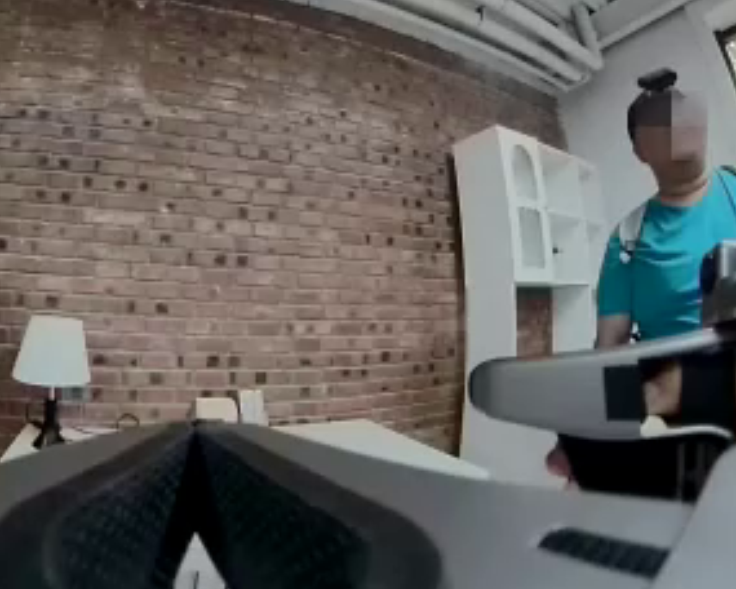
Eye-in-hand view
Tell me the distance between the camera and the spot at pixel (499,78). (in centimeters)
221.9 centimeters
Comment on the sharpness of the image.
Rather soft and low-resolution
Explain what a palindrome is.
A palindrome is a word or phrase that reads the same forwards and backwards, such as "level".
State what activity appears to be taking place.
Possibly operating or testing a robot gripper
Let me know the depth of the lamp @ (52,352). (in centimeters)
69.9 centimeters
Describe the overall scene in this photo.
The view looks past dark gripper fingers into a room with a brick wall and white pipes along the ceiling. A lamp with a pale shade stands on a white surface at the left, and a tall white shelving unit stands towards the right. A person in a teal shirt with a small device on their head stands at the right, with the face blurred out.
